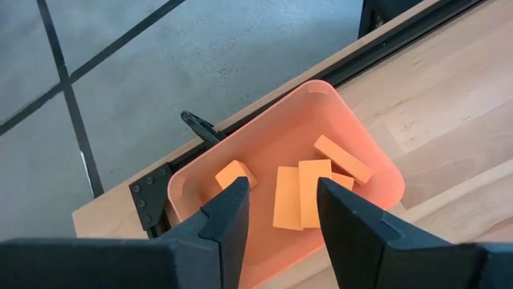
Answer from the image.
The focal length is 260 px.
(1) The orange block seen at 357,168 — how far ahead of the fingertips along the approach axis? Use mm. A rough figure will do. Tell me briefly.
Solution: Looks like 123 mm.
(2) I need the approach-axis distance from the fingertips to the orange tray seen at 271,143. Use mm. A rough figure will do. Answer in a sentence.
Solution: I'd say 177 mm.
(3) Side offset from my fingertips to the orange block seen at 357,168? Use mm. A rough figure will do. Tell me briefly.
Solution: Something like 81 mm to the right.
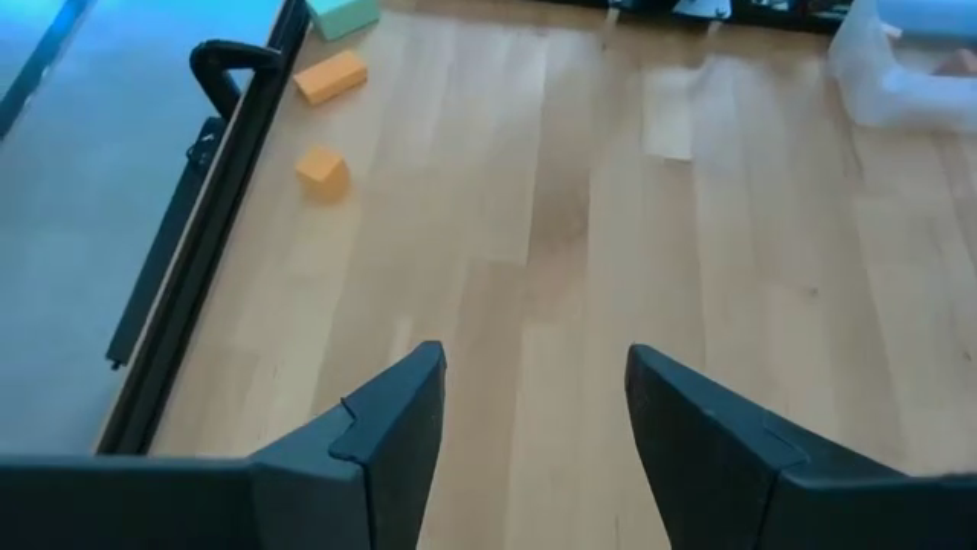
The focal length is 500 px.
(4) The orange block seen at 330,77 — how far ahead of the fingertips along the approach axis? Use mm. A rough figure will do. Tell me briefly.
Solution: Looks like 404 mm.
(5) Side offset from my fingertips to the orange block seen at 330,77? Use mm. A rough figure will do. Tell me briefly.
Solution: Something like 165 mm to the left.
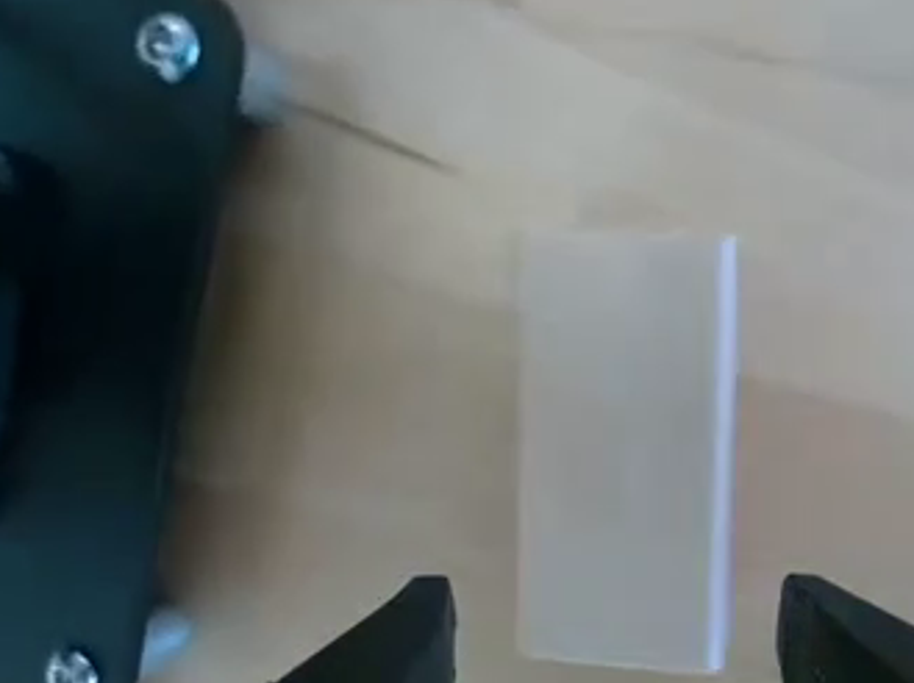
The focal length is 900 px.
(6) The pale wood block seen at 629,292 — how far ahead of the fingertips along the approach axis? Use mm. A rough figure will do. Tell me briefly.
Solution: Looks like 55 mm.
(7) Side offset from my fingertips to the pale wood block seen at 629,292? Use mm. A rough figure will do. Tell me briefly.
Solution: Something like 8 mm to the right.
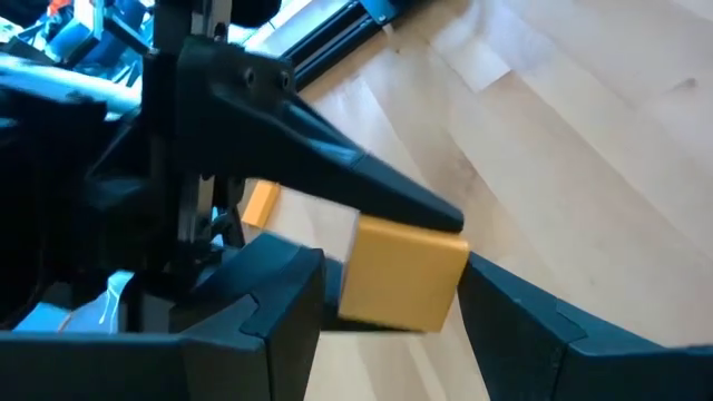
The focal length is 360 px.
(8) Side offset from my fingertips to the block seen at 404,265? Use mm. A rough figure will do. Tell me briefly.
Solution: Something like 4 mm to the right.
